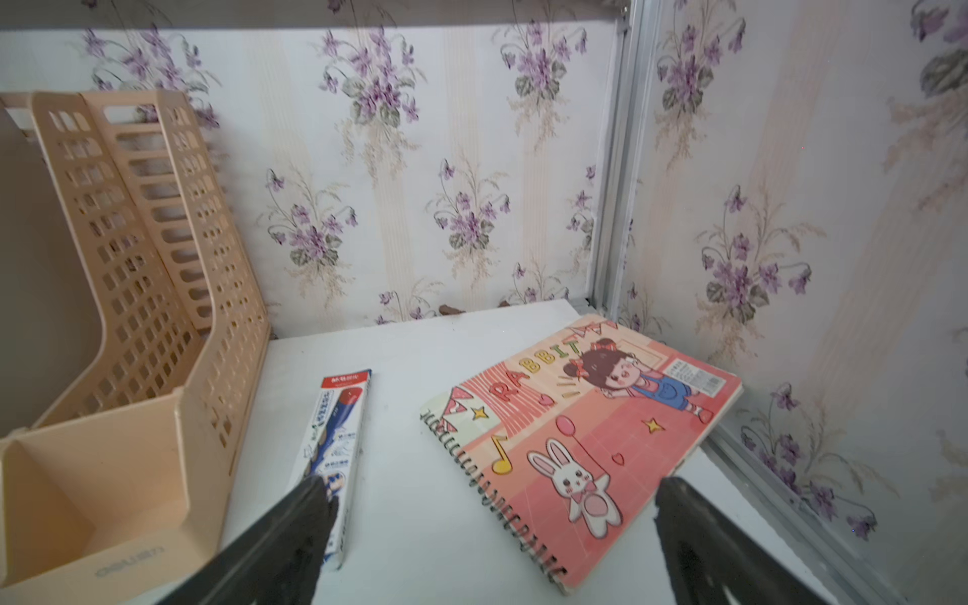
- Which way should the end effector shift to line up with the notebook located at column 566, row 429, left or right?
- In this image, the notebook located at column 566, row 429 sits on the gripper's right.
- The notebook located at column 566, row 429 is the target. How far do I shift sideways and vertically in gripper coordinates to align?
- To line the gripper up with the notebook located at column 566, row 429 in its own frame, it should move 3 inches to the right and 6 inches down.
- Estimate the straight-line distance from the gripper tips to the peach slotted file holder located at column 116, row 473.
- Straight-line range from the fingertips to the peach slotted file holder located at column 116, row 473: 12 inches.
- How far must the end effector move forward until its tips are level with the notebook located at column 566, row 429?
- The notebook located at column 566, row 429 lies ahead of the gripper tips, along the gripper axis, by 7 inches.
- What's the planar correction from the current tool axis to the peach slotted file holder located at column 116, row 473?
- The alignment correction needed for the peach slotted file holder located at column 116, row 473 in gripper coordinates is 10 inches to the left and 5 inches down.
